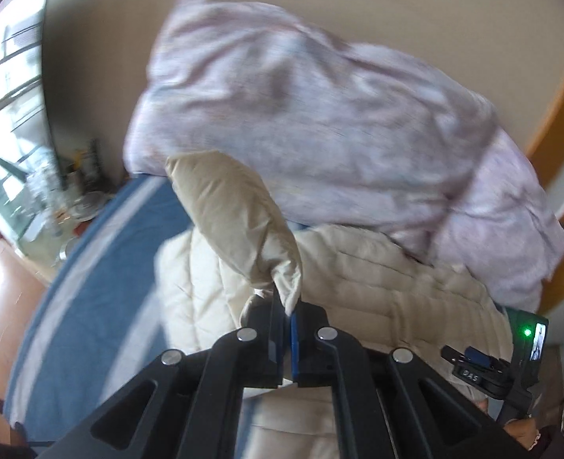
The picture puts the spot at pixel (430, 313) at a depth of 37.9 centimeters.
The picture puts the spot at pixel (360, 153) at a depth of 35.6 centimeters.
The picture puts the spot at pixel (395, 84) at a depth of 29.9 centimeters.
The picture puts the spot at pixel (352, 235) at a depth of 41.1 centimeters.
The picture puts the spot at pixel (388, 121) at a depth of 32.4 centimeters.
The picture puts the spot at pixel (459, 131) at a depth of 33.1 centimeters.
